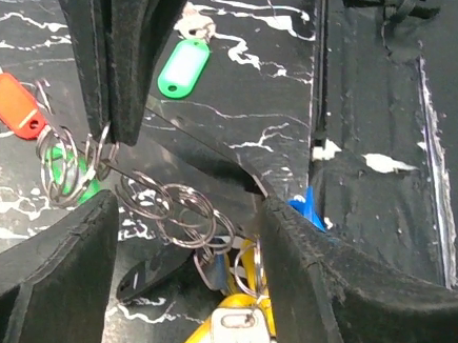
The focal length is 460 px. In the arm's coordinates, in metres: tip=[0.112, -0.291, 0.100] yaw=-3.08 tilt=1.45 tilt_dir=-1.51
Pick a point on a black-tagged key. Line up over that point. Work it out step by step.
Black-tagged key: pixel (158, 268)
Where the gripper would land: (181, 276)
Gap right in the picture: about -0.011 m
Gap up in the picture: about 0.003 m
Picture right, in the arm's axes = (cos(yaw), sin(yaw)) = (cos(-3.08), sin(-3.08)) = (-0.998, -0.062)
Picture up, in the arm's axes = (-sin(yaw), cos(yaw)) = (0.062, -0.998)
Move = gap right * picture right + gap up * picture up = -0.011 * (-0.998, -0.062) + 0.003 * (0.062, -0.998) = (0.011, -0.002) m
Target = tip + move = (0.112, -0.291) + (0.011, -0.002) = (0.123, -0.293) m
Length of the move = sqrt(0.011^2 + (-0.002)^2) = 0.011 m
Lined up to begin with (within 0.02 m)? 0.011 < 0.02, so yes
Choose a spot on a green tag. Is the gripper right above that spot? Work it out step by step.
Green tag: pixel (176, 81)
Where the gripper would land: (181, 276)
Gap right in the picture: about -0.005 m
Gap up in the picture: about 0.122 m
Picture right, in the arm's axes = (cos(yaw), sin(yaw)) = (cos(-3.08), sin(-3.08)) = (-0.998, -0.062)
Picture up, in the arm's axes = (-sin(yaw), cos(yaw)) = (0.062, -0.998)
Move = gap right * picture right + gap up * picture up = -0.005 * (-0.998, -0.062) + 0.122 * (0.062, -0.998) = (0.013, -0.121) m
Target = tip + move = (0.112, -0.291) + (0.013, -0.121) = (0.125, -0.412) m
Length of the move = sqrt(0.013^2 + (-0.121)^2) = 0.122 m
Lined up (within 0.02 m)? 0.122 >= 0.02, so no
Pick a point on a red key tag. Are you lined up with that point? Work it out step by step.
Red key tag: pixel (12, 104)
Where the gripper would land: (181, 276)
Gap right in the picture: about -0.099 m
Gap up in the picture: about 0.095 m
Picture right, in the arm's axes = (cos(yaw), sin(yaw)) = (cos(-3.08), sin(-3.08)) = (-0.998, -0.062)
Picture up, in the arm's axes = (-sin(yaw), cos(yaw)) = (0.062, -0.998)
Move = gap right * picture right + gap up * picture up = -0.099 * (-0.998, -0.062) + 0.095 * (0.062, -0.998) = (0.105, -0.089) m
Target = tip + move = (0.112, -0.291) + (0.105, -0.089) = (0.217, -0.380) m
Length of the move = sqrt(0.105^2 + (-0.089)^2) = 0.138 m
Lined up (within 0.02 m)? 0.138 >= 0.02, so no
